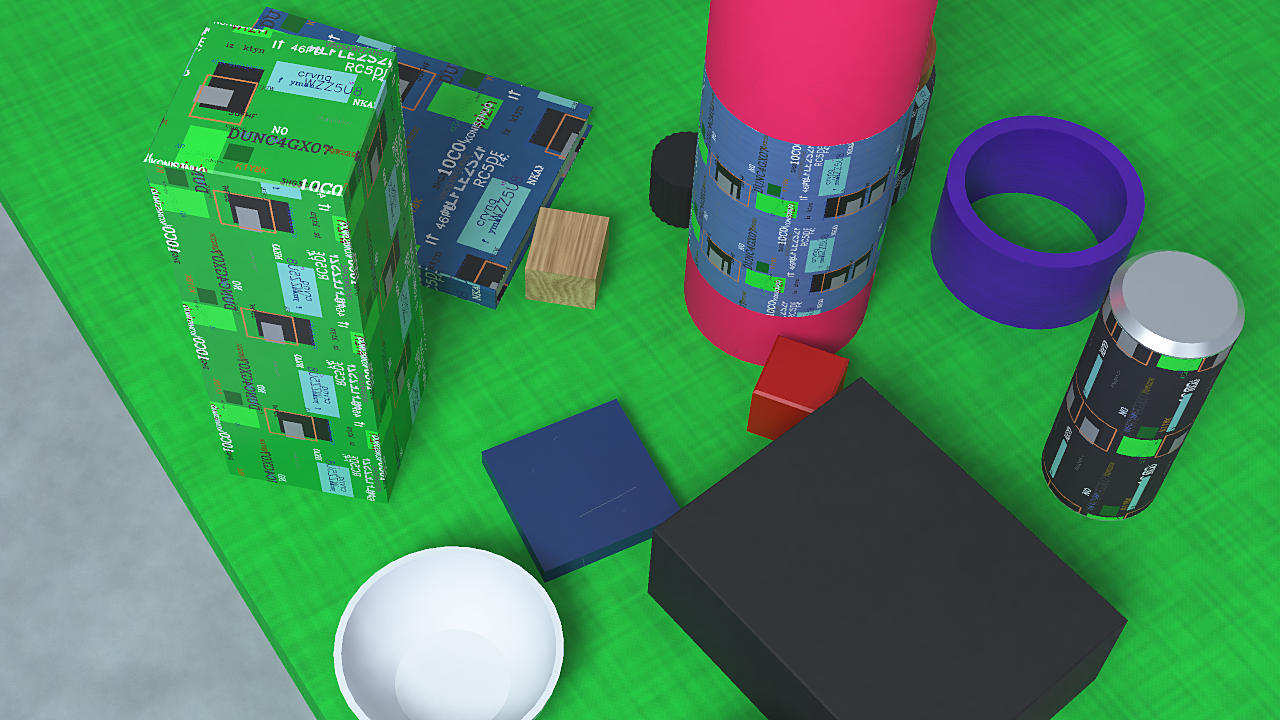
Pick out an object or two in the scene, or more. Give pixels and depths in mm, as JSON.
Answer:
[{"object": "box", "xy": [876, 581], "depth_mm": 741}, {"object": "bowl", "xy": [449, 640], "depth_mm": 776}]

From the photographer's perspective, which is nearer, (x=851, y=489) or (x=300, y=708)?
(x=851, y=489)

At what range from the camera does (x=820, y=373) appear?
824 millimetres

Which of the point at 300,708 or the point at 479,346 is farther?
the point at 300,708

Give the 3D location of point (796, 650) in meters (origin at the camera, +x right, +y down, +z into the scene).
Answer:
(0.061, 0.112, 0.722)

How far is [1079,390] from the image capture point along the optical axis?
0.775m

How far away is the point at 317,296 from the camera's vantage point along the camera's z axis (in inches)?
27.42

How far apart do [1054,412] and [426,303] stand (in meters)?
0.296

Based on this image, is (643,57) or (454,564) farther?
(643,57)

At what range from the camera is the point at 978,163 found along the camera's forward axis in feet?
2.945

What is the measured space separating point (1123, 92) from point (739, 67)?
1.083 feet

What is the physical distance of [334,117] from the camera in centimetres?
66.3

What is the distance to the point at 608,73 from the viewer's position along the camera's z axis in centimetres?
96.8

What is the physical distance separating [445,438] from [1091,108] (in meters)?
0.384

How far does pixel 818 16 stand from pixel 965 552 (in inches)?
8.81

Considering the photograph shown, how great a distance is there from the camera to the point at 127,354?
0.857 metres

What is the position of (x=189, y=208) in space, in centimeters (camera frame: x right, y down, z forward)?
(-16.1, -5.4, 66.7)

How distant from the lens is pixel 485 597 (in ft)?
2.544
